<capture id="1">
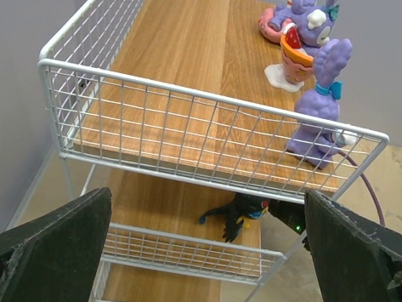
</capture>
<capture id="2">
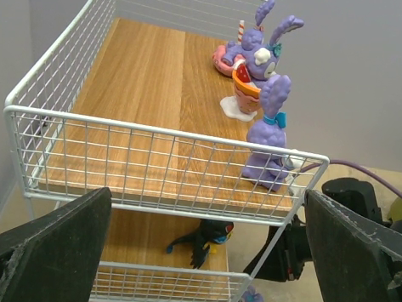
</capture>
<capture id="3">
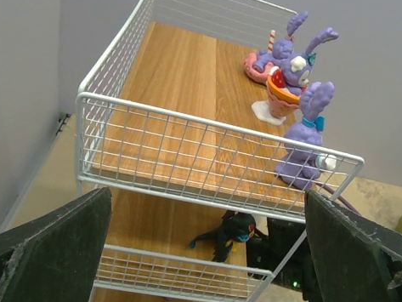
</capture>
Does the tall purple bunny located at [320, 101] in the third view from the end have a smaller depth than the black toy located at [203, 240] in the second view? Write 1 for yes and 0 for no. 1
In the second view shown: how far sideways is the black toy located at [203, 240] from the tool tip 1.6 centimeters left
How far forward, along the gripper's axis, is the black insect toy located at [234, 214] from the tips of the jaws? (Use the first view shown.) 10.5 centimeters
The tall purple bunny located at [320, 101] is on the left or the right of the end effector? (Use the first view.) Right
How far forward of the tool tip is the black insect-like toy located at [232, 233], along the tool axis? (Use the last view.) 10.0 centimeters
